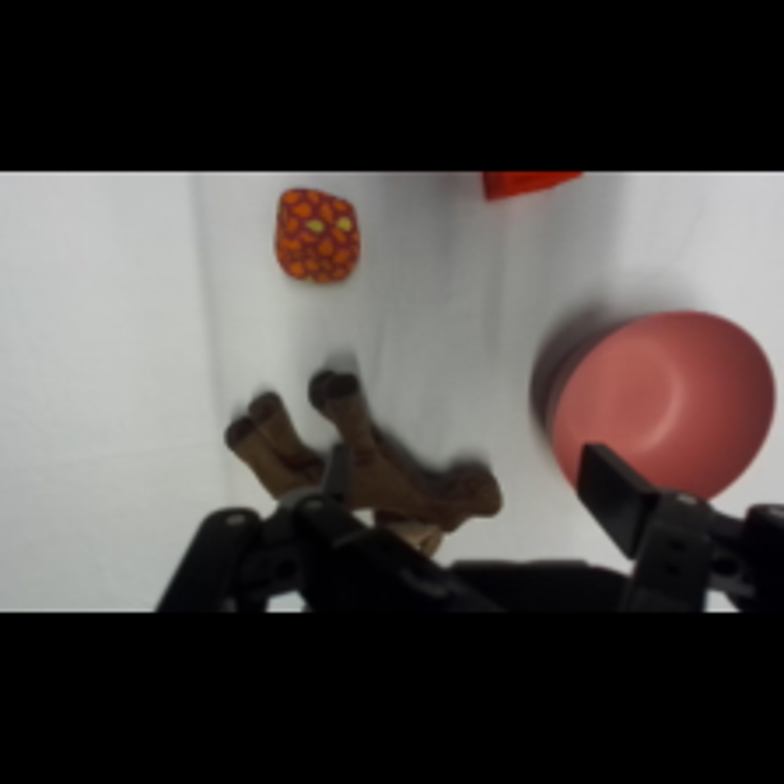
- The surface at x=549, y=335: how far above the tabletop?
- around 0.000 metres
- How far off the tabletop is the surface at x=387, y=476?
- around 0.049 metres
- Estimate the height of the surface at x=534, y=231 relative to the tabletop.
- around 0.000 metres
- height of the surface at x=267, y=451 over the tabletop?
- around 0.030 metres
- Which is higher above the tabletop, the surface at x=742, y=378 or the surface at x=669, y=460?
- the surface at x=742, y=378
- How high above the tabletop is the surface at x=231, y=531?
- around 0.286 metres
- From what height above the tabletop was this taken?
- around 0.372 metres
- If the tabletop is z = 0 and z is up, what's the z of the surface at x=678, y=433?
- around 0.017 metres
